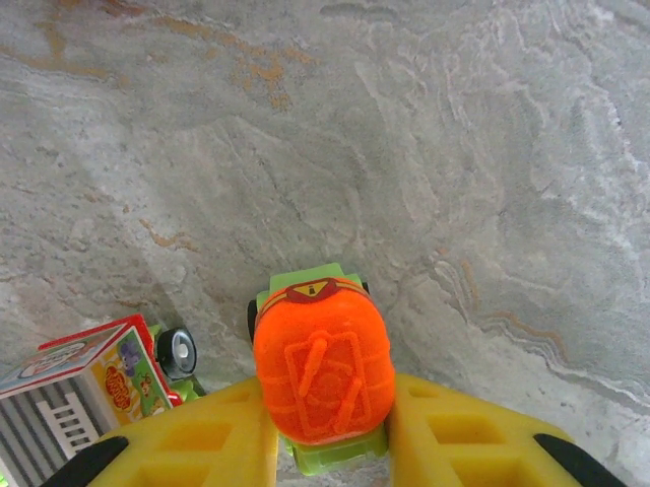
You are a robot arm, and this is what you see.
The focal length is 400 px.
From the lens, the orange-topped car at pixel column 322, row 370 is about 7.1 centimeters away.
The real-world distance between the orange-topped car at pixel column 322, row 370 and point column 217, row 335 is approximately 4.7 centimeters.
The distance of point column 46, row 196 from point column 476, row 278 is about 11.3 centimeters.
